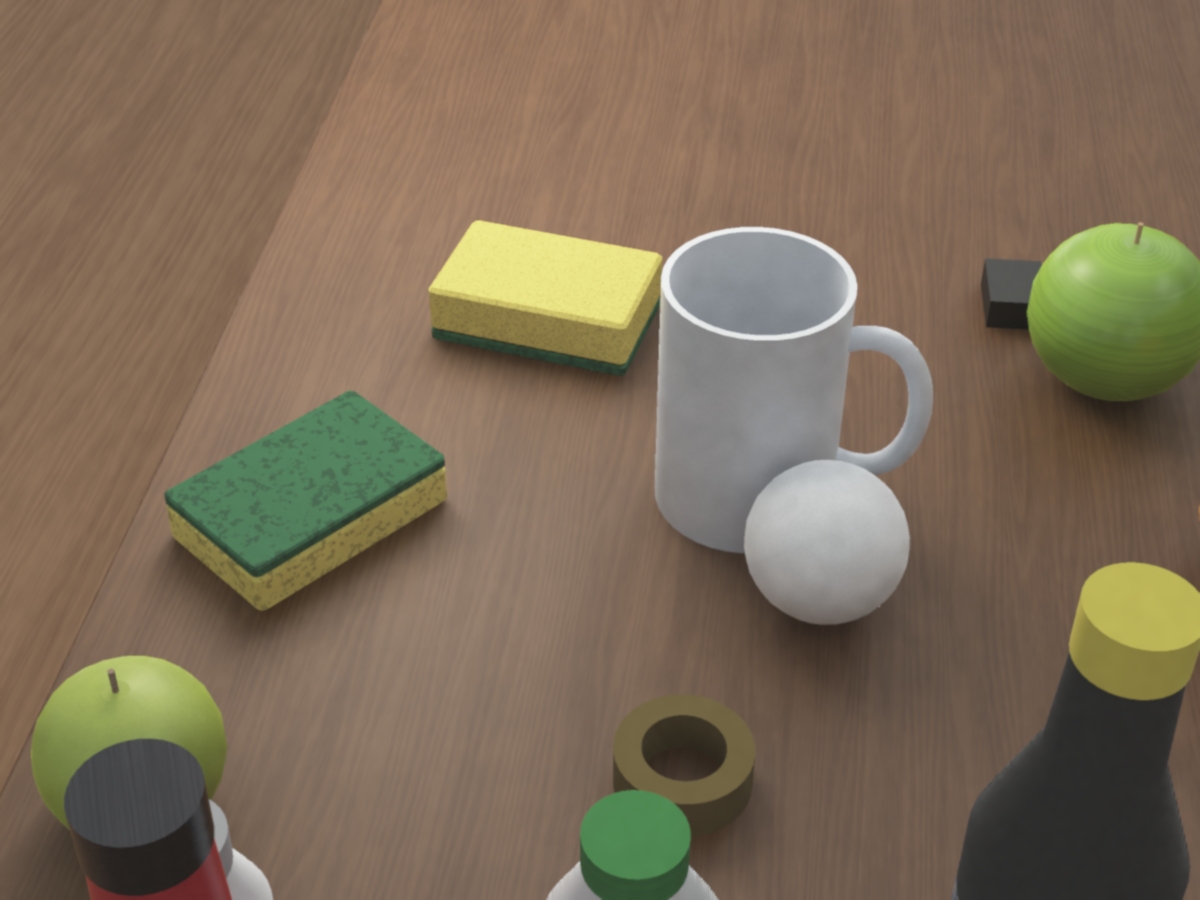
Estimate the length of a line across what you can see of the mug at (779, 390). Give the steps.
Physical span: about 11.3 cm
Edge pixels: (658, 387), (932, 395)
Span in pixels = sqrt((932 - 658)^2 + (395 - 387)^2) = 274 px
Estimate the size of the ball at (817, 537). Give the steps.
Physical span: about 6.5 cm
Edge pixels: (753, 505), (900, 578)
Span in pixels = sqrt((900 - 753)^2 + (578 - 505)^2) = 164 px
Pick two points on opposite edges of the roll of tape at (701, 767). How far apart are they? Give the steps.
Physical span: about 5.5 cm
Edge pixels: (622, 721), (750, 795)
Span in pixels = sqrt((750 - 622)^2 + (795 - 721)^2) = 148 px
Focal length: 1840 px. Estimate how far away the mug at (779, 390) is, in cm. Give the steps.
Distance from the camera = focal length * physical span / span in pixels = 1840 * 11.3 / 274 = 75.9 cm
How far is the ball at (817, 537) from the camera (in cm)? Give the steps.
Distance from the camera = focal length * physical span / span in pixels = 1840 * 6.5 / 164 = 72.9 cm
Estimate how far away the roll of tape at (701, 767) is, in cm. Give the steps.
Distance from the camera = focal length * physical span / span in pixels = 1840 * 5.5 / 148 = 68.4 cm
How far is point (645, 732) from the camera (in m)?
0.690
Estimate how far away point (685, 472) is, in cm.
77.8
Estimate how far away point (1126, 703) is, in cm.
44.6
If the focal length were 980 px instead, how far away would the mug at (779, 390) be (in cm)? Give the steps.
Distance from the camera = focal length * physical span / span in pixels = 980 * 11.3 / 274 = 40.4 cm
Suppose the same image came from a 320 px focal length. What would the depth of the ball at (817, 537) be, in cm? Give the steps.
Distance from the camera = focal length * physical span / span in pixels = 320 * 6.5 / 164 = 12.7 cm
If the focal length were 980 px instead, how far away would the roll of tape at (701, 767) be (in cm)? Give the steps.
Distance from the camera = focal length * physical span / span in pixels = 980 * 5.5 / 148 = 36.4 cm
